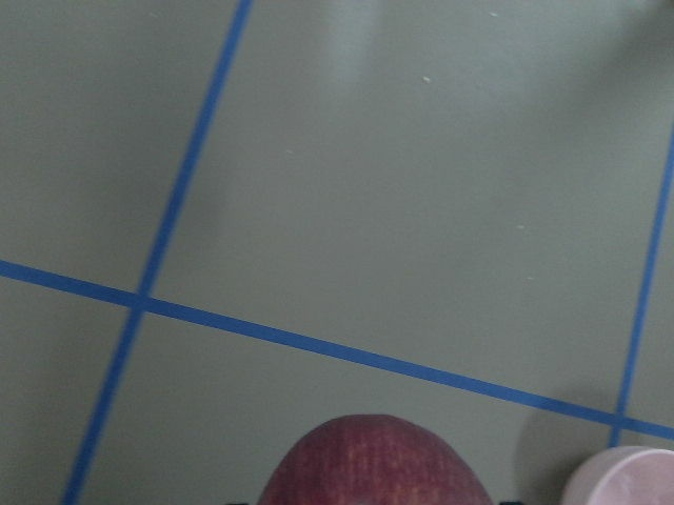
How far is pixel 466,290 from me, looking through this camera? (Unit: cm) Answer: 39.2 cm
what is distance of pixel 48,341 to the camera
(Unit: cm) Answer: 33.0 cm
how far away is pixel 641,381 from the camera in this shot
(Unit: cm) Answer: 42.0 cm
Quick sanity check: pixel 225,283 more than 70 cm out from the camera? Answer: no
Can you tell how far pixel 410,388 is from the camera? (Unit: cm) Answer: 37.9 cm
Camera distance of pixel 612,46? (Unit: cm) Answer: 43.0 cm
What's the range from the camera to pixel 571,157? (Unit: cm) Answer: 41.6 cm
